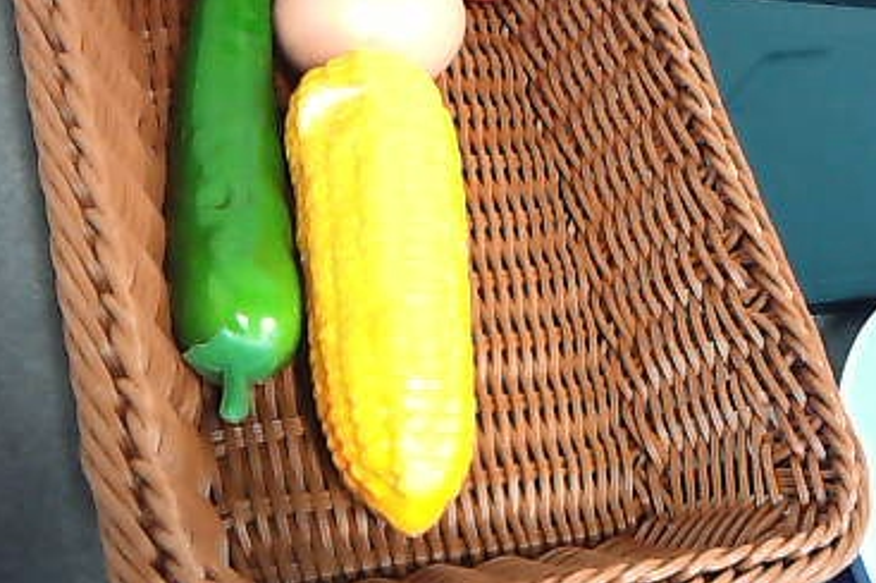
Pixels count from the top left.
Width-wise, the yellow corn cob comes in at 42 millimeters.
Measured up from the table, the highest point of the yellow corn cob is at 58 millimeters.
